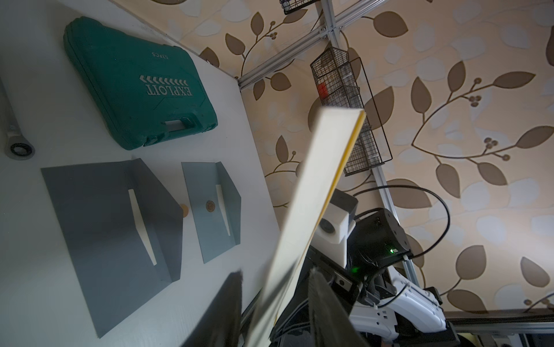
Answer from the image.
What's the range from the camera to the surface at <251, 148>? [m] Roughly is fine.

0.76 m

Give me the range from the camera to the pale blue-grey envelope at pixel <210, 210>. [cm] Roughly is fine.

48 cm

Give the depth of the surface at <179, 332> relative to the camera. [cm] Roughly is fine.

34 cm

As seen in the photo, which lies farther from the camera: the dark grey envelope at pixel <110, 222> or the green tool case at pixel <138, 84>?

The green tool case

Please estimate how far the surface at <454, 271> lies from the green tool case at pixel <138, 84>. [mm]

971 mm

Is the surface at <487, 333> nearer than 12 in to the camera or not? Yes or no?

No

